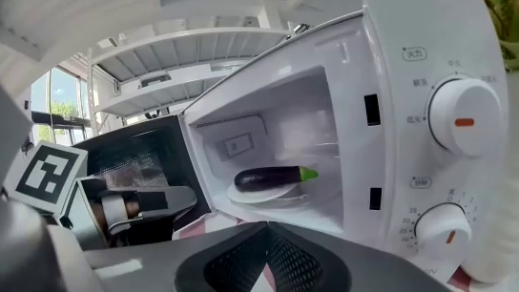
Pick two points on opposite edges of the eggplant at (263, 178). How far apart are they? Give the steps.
Physical size ≈ 15.1 cm
Edges: (235, 183), (314, 170)
Apparent size = √((314 - 235)² + (183 - 170)²) = 80 px
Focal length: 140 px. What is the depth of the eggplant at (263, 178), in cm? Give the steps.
Depth = focal length · physical size / apparent size = 140 · 15.1 / 80 = 26.4 cm
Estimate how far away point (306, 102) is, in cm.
38.0
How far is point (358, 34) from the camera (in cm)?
7.8
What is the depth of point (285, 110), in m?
0.43
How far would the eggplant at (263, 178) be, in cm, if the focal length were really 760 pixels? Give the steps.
Depth = focal length · physical size / apparent size = 760 · 15.1 / 80 = 143.4 cm
